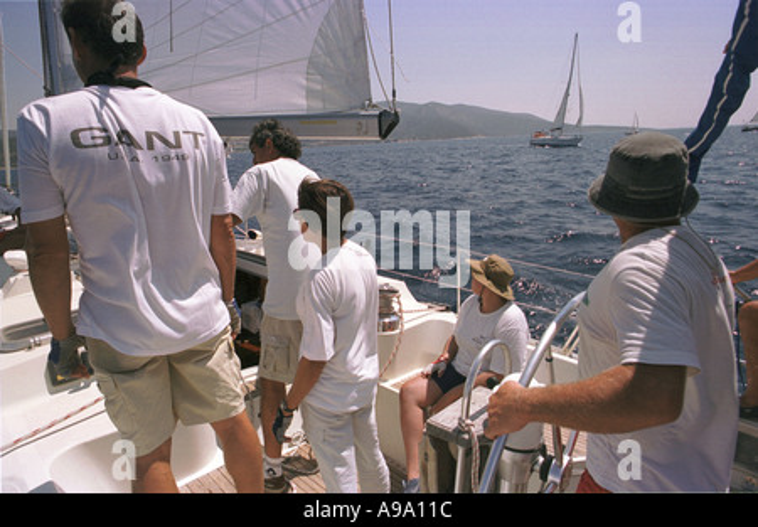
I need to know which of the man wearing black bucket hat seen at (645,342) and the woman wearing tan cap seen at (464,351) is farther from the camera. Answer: The woman wearing tan cap.
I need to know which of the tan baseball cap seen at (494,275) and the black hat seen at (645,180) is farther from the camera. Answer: The tan baseball cap.
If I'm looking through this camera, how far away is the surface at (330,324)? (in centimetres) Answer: Roughly 212.8cm.
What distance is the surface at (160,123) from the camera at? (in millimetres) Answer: Roughly 1814mm.
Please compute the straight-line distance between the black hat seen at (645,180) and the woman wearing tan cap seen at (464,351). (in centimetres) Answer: Roughly 158.3cm.
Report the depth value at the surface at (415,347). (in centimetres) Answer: Roughly 379.6cm.
